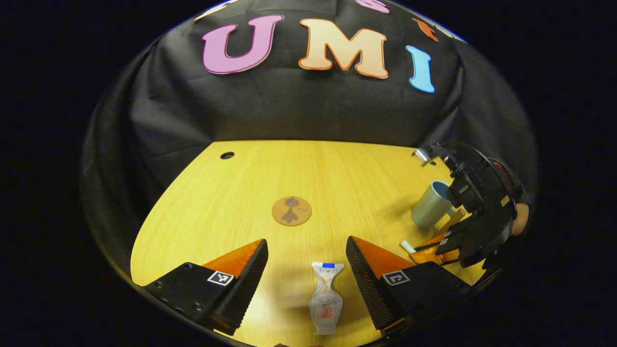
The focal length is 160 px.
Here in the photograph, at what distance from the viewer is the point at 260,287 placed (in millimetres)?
171

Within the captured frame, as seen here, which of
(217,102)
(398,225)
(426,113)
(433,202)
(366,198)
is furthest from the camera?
(426,113)

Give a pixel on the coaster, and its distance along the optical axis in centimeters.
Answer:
(291,210), 31.2 centimeters

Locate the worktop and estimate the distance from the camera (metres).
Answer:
[337, 178], 0.423 metres

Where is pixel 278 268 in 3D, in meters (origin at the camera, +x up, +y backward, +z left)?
(-0.170, -0.207, 0.049)

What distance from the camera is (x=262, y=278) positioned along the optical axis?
18.7cm

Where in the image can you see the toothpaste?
[326, 298]

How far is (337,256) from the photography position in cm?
23.1

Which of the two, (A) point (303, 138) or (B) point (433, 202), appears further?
(A) point (303, 138)

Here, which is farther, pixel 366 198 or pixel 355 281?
pixel 366 198

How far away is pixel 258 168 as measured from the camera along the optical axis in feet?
1.447

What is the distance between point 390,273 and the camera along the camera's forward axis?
2.57 inches

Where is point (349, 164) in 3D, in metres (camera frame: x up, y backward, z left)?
(0.046, -0.490, -0.134)

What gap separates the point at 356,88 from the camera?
0.484 metres

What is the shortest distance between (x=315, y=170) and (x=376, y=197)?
7.54 inches

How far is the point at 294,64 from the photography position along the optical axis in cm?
40.1

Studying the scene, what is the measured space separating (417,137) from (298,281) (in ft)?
2.864

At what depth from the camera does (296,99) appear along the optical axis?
497 mm

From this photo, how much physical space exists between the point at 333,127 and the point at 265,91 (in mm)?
311

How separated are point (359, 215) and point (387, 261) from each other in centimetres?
23.4
